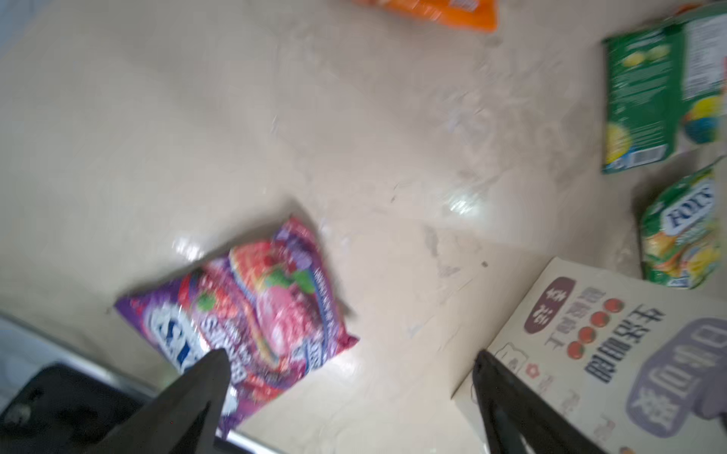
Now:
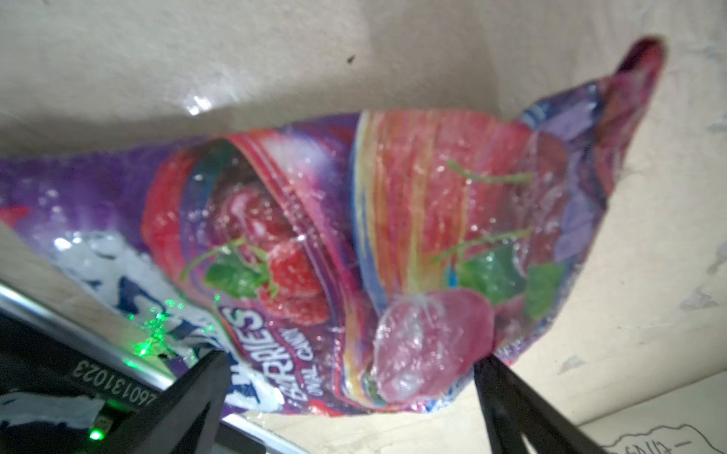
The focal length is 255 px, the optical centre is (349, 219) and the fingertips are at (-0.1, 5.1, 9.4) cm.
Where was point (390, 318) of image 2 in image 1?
[259, 306]
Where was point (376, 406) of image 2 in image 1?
[276, 364]
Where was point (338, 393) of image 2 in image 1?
[258, 360]
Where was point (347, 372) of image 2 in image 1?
[256, 340]
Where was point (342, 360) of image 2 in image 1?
[252, 334]
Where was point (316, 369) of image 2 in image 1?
[244, 345]
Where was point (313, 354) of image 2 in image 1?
[240, 336]
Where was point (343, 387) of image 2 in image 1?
[258, 354]
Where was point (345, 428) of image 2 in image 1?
[299, 422]
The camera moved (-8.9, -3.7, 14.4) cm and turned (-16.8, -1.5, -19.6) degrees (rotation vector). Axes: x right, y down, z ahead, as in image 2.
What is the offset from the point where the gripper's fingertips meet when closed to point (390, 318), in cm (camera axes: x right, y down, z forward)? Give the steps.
Match in image 1: (259, 306)
Lens distortion: small
Corrected for the turn = (259, 306) rotated by (16.8, 1.5, 19.6) degrees = (259, 197)
Shift in x = 259 - 390 = -131 px
Pixels from centre = 259 - 349 = -90 px
Depth = (focal length * move right - pixels from centre * move ahead) / shift = (255 * (-8.9) - (-90) * 14.4) / (-131) = (-2269.5 - (-1296)) / (-131) = -973.5 / (-131) = 7.4 cm
Right of the camera ≈ 1.2 cm
Down from the camera ≈ 2.7 cm
From the fingertips = (right, down, depth) - fingertips = (1.2, 2.7, 7.4) - (-0.1, 5.1, 9.4) = (1.3, -2.4, -2.0) cm
Between the fingers? no
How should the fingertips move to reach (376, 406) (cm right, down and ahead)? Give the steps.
Match in image 1: (276, 364)
Lens distortion: small
Corrected for the turn = (276, 364) rotated by (16.8, 1.5, 19.6) degrees = (262, 250)
Shift in y = 250 - 406 = -156 px
Pixels from centre = 250 - 219 = 31 px
Depth = (focal length * move down - pixels from centre * move ahead) / shift = (255 * (-3.7) - 31 * 14.4) / (-156) = (-943.5 - 446.4) / (-156) = -1389.9 / (-156) = 8.9 cm
Right of the camera ≈ 1.0 cm
Down from the camera ≈ 6.1 cm
From the fingertips = (right, down, depth) - fingertips = (1.0, 6.1, 8.9) - (-0.1, 5.1, 9.4) = (1.1, 1.0, -0.5) cm
Between the fingers? yes
